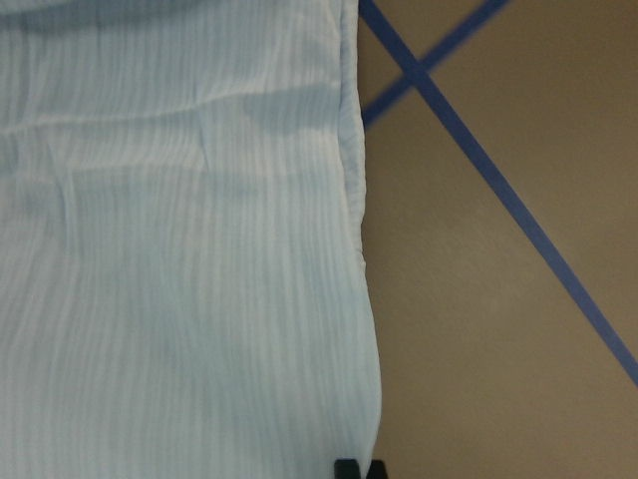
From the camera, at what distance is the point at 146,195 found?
22.3 centimetres

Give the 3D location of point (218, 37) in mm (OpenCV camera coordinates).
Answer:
(-50, -98, 226)

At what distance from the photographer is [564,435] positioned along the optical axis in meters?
0.309

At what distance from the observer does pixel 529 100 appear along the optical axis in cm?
26.4

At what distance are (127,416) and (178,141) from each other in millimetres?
131

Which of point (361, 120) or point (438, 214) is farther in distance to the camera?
point (438, 214)

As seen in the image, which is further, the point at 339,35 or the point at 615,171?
the point at 615,171

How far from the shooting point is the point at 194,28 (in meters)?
0.226

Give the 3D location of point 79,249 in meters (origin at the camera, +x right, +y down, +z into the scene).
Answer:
(-0.118, 0.006, 0.226)

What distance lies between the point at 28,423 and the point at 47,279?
66 millimetres

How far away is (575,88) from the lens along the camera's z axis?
0.875 feet

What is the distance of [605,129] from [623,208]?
51mm

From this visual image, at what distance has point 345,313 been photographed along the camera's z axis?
0.204m

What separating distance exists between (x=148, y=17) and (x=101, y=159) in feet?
0.239

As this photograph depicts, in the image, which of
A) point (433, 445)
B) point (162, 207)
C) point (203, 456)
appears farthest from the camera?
point (433, 445)

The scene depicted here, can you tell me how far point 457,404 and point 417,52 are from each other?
0.697ft

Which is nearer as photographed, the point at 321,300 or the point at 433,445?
the point at 321,300

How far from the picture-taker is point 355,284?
0.679ft

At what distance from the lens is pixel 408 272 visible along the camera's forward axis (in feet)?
0.894

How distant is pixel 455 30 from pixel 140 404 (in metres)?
0.248

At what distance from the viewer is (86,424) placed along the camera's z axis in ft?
0.680

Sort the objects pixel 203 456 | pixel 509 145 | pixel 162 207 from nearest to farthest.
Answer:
pixel 203 456 < pixel 162 207 < pixel 509 145

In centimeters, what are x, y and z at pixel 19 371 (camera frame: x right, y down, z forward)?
(-13.9, 6.2, 21.3)
